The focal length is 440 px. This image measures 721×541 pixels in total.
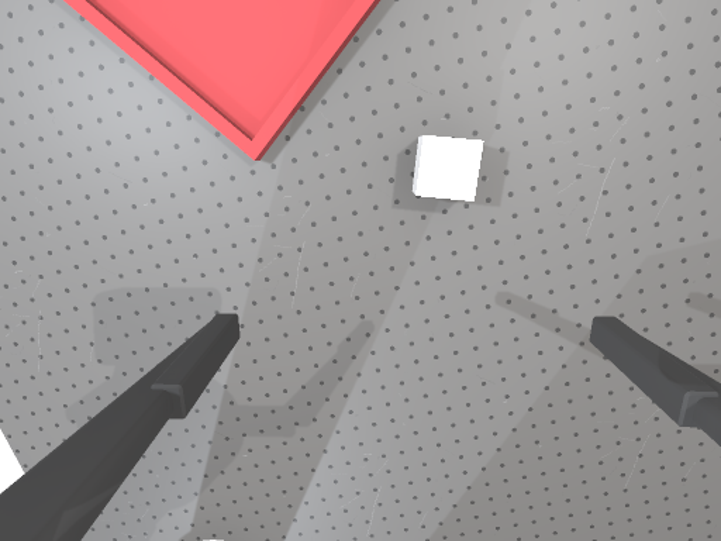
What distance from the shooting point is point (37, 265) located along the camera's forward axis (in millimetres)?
292

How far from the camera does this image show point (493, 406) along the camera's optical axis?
0.30 metres

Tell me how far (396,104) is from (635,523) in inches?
13.47

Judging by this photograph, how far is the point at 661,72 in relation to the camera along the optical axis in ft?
0.80

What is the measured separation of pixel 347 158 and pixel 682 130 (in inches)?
7.61

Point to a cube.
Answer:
(447,168)

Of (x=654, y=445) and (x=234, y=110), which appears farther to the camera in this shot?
(x=654, y=445)

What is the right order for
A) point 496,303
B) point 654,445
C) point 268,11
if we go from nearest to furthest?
point 268,11, point 496,303, point 654,445

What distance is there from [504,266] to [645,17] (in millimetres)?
154

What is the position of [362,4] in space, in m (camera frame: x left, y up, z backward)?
(-0.001, 0.140, -0.231)

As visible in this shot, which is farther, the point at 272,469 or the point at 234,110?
the point at 272,469

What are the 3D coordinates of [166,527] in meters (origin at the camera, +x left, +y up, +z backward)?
(0.152, -0.202, -0.344)

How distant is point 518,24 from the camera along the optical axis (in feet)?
0.79

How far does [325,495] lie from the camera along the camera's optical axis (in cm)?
32.9

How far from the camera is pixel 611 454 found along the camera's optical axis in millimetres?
308

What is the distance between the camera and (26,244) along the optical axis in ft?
0.95

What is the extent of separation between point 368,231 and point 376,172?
0.04 metres

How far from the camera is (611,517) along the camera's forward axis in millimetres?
321
